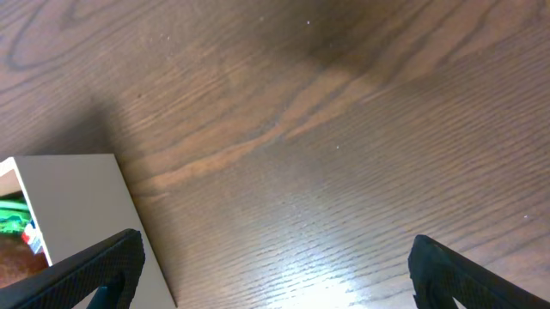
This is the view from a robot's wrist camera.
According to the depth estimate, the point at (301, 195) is 26.2 centimeters from the camera.
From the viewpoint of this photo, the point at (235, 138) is 27.9 centimeters away.
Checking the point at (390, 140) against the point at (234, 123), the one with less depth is the point at (390, 140).
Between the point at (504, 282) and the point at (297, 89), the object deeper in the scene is the point at (297, 89).
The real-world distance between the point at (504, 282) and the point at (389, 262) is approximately 19.7 centimeters.
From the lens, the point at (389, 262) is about 24.2 centimeters away.
